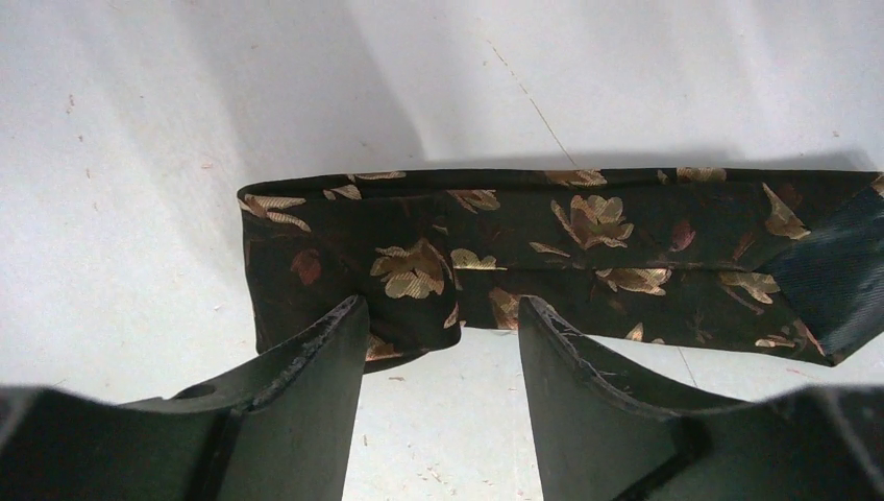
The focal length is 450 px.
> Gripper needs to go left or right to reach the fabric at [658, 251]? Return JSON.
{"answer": "right"}
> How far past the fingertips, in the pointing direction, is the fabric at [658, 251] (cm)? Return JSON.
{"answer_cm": 3.1}
